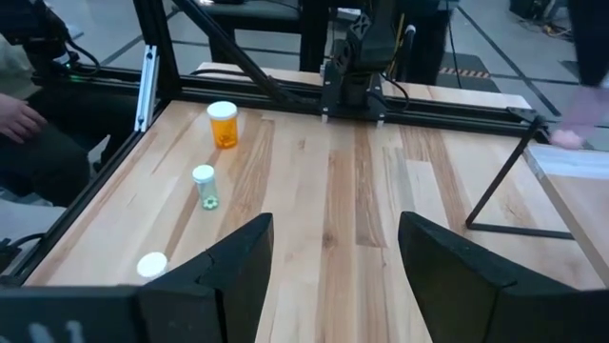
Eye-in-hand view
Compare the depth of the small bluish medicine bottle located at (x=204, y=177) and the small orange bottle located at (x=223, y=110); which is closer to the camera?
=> the small bluish medicine bottle
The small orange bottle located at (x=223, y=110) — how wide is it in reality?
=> around 3.9 cm
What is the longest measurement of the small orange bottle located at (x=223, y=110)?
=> around 7.6 cm
